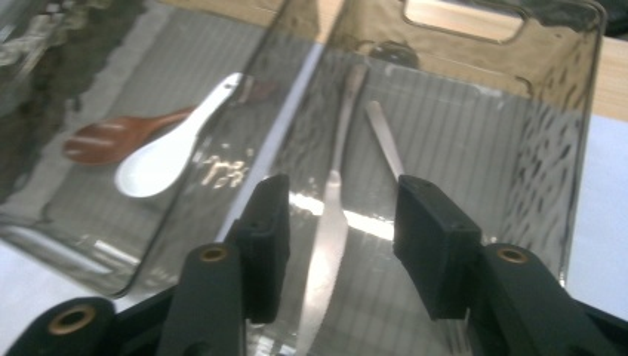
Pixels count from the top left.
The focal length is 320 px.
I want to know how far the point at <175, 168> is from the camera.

253 mm

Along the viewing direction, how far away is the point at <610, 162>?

239 mm

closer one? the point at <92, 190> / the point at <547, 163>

The point at <547, 163>

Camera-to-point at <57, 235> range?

262 mm

